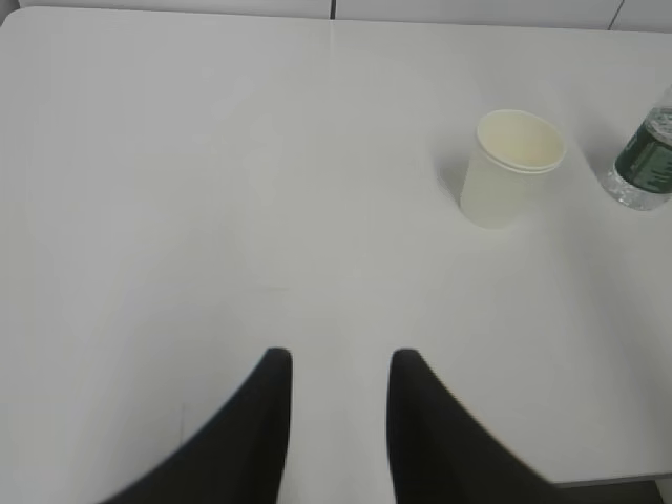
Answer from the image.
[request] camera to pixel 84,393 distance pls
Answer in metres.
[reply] ~0.339 m.
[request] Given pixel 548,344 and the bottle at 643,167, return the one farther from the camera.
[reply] The bottle at 643,167.
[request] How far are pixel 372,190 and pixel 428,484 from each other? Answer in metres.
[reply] ~0.413 m.
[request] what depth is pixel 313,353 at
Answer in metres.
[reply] ~0.373 m.
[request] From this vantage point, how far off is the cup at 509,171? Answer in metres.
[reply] ~0.418 m.
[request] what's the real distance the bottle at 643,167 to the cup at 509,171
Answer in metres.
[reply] ~0.156 m.
